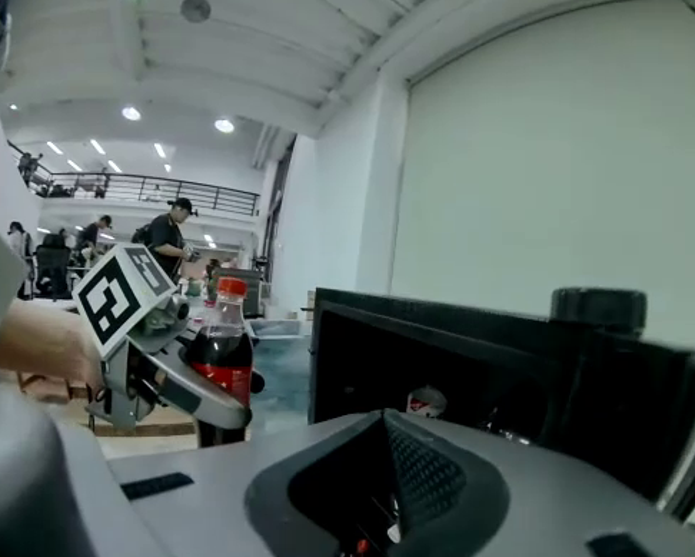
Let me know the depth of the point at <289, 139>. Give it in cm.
around 525.0 centimeters
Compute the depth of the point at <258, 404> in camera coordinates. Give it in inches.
around 34.8 inches
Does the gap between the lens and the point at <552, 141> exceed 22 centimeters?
yes
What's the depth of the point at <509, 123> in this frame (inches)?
around 25.3 inches
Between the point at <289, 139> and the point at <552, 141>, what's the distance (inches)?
around 240.4 inches
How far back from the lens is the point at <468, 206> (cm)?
around 81.5 centimeters
